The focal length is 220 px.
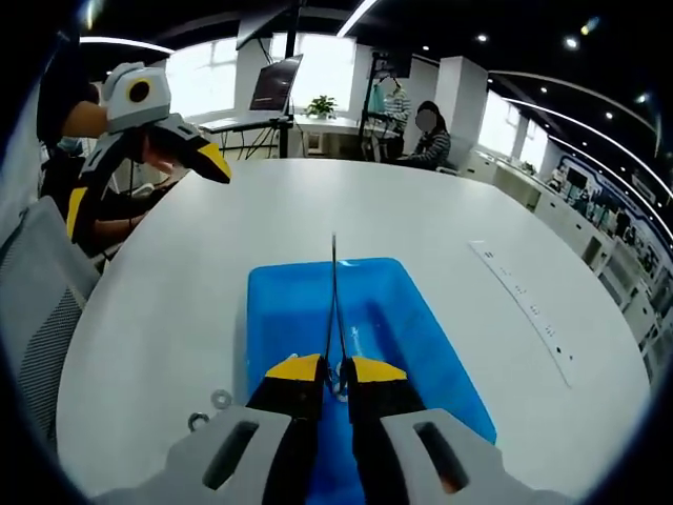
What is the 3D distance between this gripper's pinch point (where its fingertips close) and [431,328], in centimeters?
6.2

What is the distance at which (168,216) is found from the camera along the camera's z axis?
0.30 meters

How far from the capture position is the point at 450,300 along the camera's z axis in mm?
226

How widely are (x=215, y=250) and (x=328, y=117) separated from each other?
3.05 metres

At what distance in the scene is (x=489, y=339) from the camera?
0.18 meters

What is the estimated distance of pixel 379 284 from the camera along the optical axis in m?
0.19

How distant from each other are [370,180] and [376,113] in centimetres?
138.7

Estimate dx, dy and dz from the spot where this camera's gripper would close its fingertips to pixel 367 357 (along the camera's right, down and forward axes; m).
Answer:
(0.019, 0.018, 0.038)

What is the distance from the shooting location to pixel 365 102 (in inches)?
56.98

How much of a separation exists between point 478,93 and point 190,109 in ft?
18.23

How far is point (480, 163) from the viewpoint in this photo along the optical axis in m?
2.46

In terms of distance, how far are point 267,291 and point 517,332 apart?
0.28 metres

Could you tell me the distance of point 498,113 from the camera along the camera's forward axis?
10.406 feet

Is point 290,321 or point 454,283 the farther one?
point 454,283

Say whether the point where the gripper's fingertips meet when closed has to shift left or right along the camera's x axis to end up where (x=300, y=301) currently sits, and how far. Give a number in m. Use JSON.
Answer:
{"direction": "left", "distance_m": 0.036}

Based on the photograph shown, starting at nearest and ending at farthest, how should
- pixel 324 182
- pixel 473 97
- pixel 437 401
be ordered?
pixel 437 401 < pixel 324 182 < pixel 473 97

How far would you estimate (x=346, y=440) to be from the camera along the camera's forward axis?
0.11 meters

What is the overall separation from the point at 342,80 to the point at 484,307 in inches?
176.26

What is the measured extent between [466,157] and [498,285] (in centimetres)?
218.9

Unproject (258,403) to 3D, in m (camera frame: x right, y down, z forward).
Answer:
(-0.027, 0.050, 0.060)

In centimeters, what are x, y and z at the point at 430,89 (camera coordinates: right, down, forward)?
(189.7, -344.2, 331.4)

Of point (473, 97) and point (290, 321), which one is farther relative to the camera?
point (473, 97)

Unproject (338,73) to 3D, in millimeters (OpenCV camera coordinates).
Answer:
(-5, -3419, 3079)

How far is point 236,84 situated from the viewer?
2906mm

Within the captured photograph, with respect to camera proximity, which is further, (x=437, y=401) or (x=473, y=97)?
(x=473, y=97)

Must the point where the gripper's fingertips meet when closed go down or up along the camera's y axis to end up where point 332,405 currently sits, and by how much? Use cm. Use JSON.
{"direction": "down", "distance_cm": 4.1}

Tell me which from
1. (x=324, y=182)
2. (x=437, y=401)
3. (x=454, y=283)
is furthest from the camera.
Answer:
(x=324, y=182)
